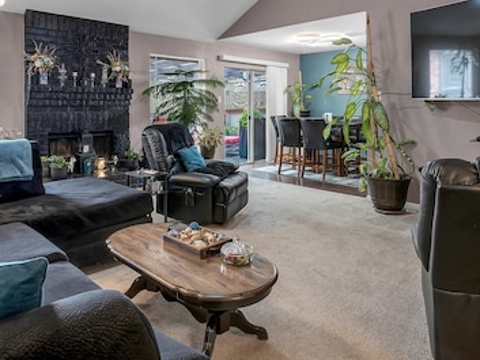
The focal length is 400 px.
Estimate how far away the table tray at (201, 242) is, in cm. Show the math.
Edges: (166, 230), (221, 249)
Real span ≈ 30.6 cm
Span in the image = √((221 - 166)² + (249 - 230)²) = 58 px
Depth = focal length · real span / span in the image = 400 · 30.6 / 58 = 211.0 cm
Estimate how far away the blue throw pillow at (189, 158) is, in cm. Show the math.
Edges: (185, 147), (198, 171)
Real span ≈ 28.7 cm
Span in the image = √((198 - 185)² + (171 - 147)²) = 27 px
Depth = focal length · real span / span in the image = 400 · 28.7 / 27 = 425.2 cm
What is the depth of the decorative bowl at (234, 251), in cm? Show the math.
Edges: (220, 252), (253, 252)
Real span ≈ 16.2 cm
Span in the image = 253 - 220 = 33 px
Depth = focal length · real span / span in the image = 400 · 16.2 / 33 = 196.4 cm
